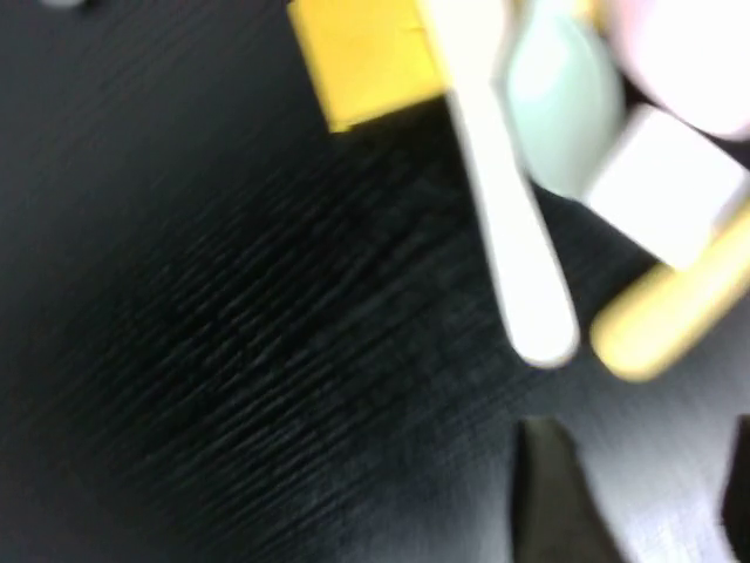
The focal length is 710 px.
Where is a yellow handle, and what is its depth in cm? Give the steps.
Position in the image: (668, 311)
Edge pixels: (661, 263), (713, 326)
Size in the image = √((713 − 661)² + (326 − 263)²) = 82 px
Real size ≈ 2.8 cm
Depth = focal length × real size / size in the image = 710 × 2.8 / 82 = 24.2 cm
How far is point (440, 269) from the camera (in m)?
0.248
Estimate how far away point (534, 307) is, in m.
0.246
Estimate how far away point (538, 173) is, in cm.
23.7
